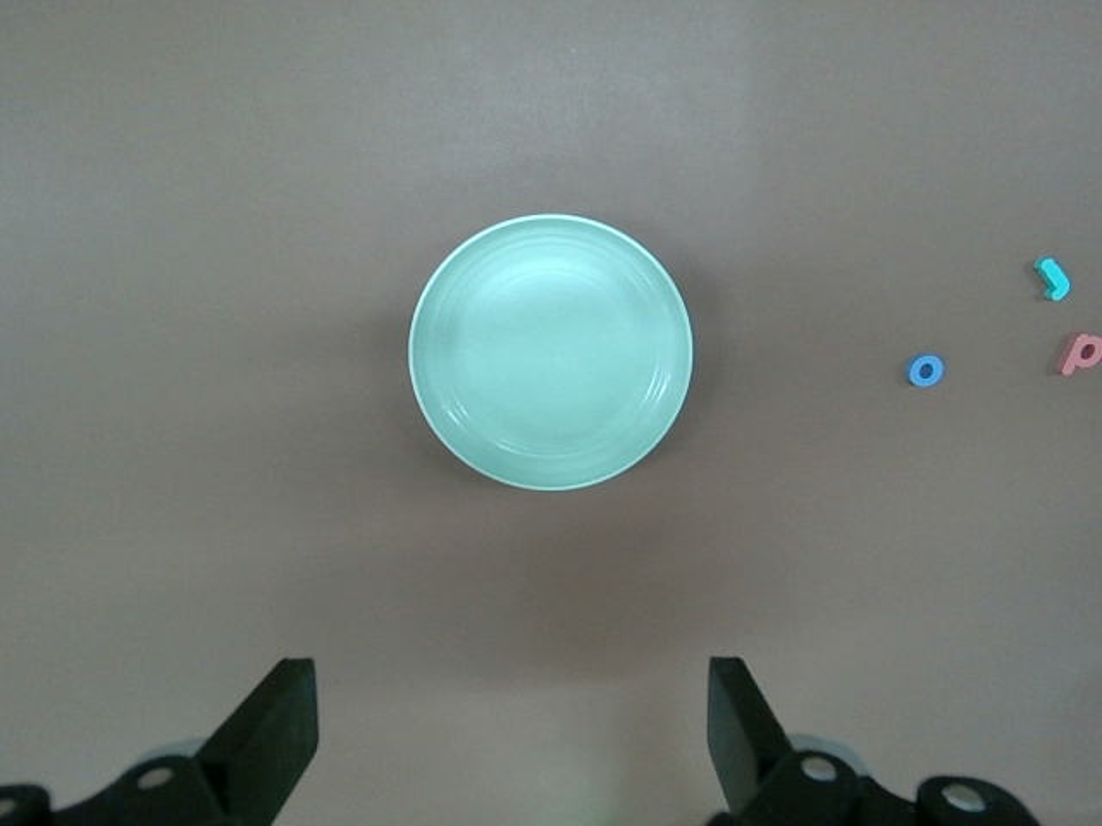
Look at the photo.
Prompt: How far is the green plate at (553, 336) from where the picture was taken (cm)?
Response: The green plate at (553, 336) sits about 49 cm away.

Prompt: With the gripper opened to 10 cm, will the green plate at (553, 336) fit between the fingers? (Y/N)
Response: N

